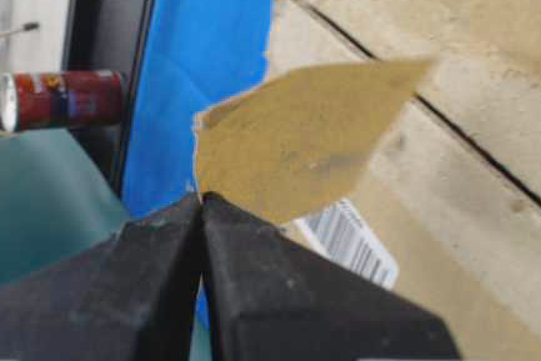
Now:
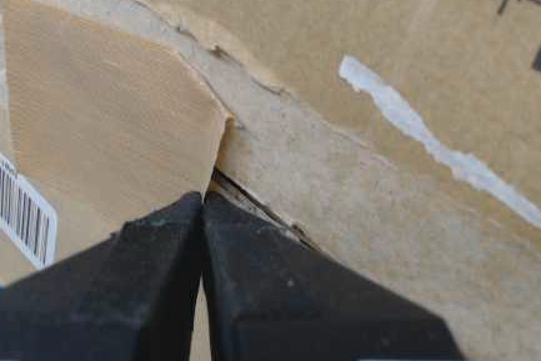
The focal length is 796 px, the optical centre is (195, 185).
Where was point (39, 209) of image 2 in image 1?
[379, 260]
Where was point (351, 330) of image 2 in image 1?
on the gripper
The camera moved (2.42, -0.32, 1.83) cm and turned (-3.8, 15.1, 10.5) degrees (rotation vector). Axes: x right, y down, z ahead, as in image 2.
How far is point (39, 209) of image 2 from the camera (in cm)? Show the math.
In image 1: (379, 260)
Lens distortion: small
Corrected for the turn = (379, 260) rotated by (3.8, -15.1, -10.5) degrees = (172, 191)
Parallax in x = 172 − 39 = 133 px
Pixels from centre = 172 − 195 = -23 px
Depth = (focal length × move right − pixels from centre × move ahead) ÷ parallax = (796 × 2.42 − (-23) × 1.83) ÷ 133 = (1926.32 − (-42.09)) ÷ 133 = 1968.41 ÷ 133 = 14.8 cm
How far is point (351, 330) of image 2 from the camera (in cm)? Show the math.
In image 1: it moves with the camera, so can't triangulate
Estimated depth ≈ 7.1 cm
